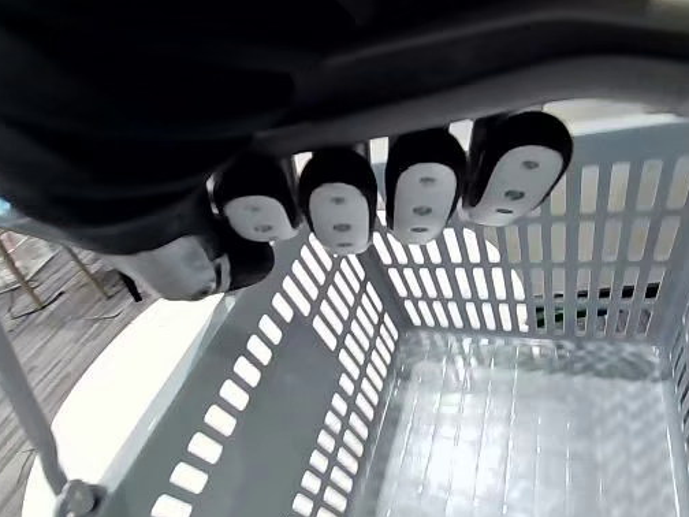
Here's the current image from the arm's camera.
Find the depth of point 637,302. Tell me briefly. Point 637,302 has a depth from the camera of 292 millimeters.
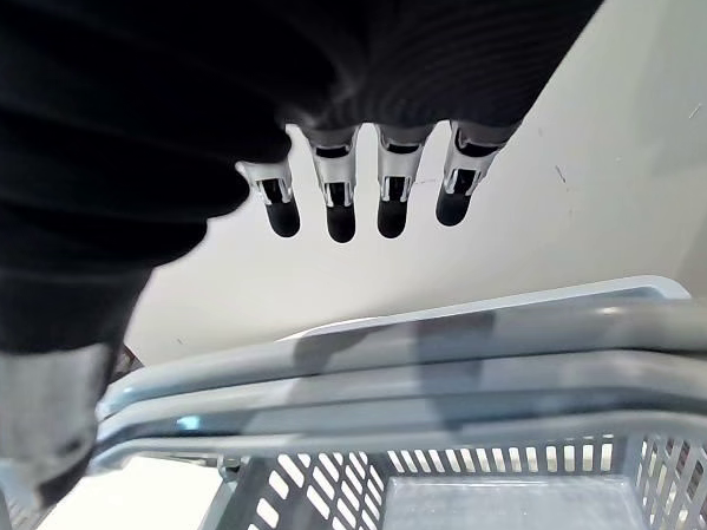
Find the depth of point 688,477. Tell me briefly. Point 688,477 has a depth from the camera of 216 millimeters.
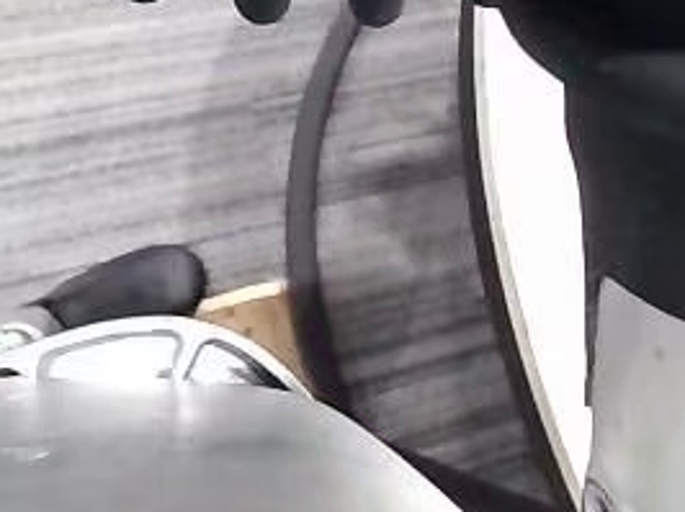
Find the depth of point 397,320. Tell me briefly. Point 397,320 has a depth from the camera of 635 millimeters.
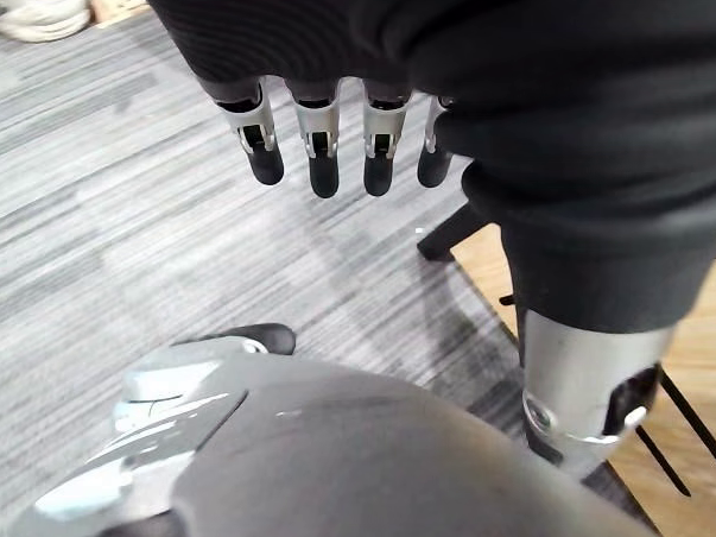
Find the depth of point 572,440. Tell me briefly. Point 572,440 has a depth from the camera of 110 millimeters.
